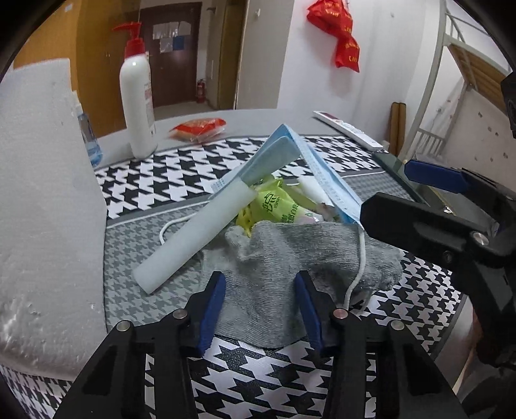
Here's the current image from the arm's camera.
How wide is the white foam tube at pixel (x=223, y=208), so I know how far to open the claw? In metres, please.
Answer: I'd say 0.021 m.
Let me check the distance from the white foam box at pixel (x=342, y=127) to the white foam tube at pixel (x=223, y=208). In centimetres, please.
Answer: 36.8 cm
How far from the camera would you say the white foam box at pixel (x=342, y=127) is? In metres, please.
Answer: Roughly 0.367 m.
